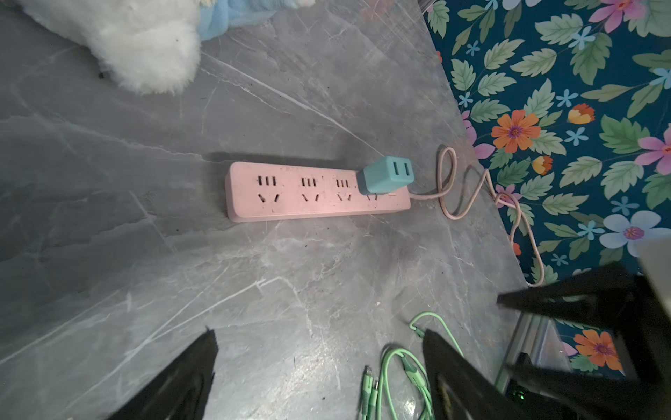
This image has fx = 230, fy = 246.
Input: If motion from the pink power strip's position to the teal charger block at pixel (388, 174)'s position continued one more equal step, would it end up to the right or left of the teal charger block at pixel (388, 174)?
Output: right
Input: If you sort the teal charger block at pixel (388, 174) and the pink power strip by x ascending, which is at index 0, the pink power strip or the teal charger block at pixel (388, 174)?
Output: the pink power strip
